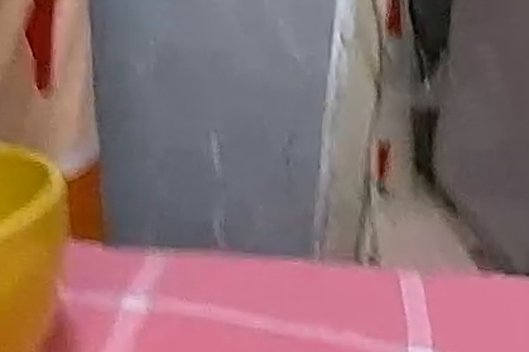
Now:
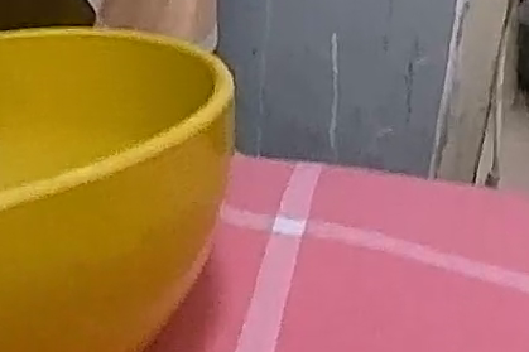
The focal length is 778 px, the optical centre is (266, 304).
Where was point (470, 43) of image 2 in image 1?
[343, 132]
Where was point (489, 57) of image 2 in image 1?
[361, 144]
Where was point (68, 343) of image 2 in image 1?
out of view
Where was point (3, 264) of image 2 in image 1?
out of view
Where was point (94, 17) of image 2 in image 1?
out of view
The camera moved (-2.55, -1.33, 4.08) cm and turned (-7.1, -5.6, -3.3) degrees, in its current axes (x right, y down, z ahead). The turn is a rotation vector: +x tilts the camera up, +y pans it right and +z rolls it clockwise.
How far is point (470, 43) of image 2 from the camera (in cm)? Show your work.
Same point in image 1: (343, 132)
Lens distortion: too large to triangulate
Depth by eye ≈ 60.7 cm
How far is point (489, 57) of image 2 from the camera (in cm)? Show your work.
Same point in image 1: (361, 144)
Lens distortion: too large to triangulate
Depth by eye ≈ 61.8 cm
